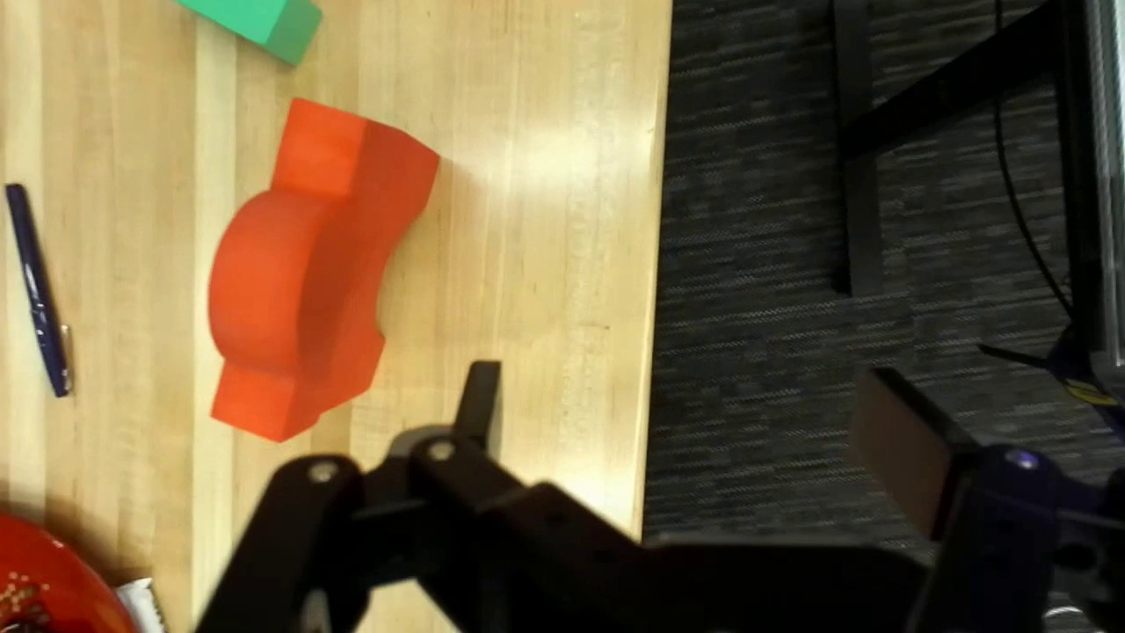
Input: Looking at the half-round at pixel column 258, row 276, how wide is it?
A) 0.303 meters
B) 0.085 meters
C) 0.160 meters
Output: B)
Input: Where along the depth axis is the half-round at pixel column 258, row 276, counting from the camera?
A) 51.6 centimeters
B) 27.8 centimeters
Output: B)
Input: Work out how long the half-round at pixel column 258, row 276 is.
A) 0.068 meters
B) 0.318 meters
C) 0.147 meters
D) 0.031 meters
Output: C)
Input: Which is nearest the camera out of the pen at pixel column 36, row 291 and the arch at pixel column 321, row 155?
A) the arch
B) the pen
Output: A)
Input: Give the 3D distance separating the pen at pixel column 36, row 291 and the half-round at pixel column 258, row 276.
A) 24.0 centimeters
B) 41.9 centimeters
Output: A)
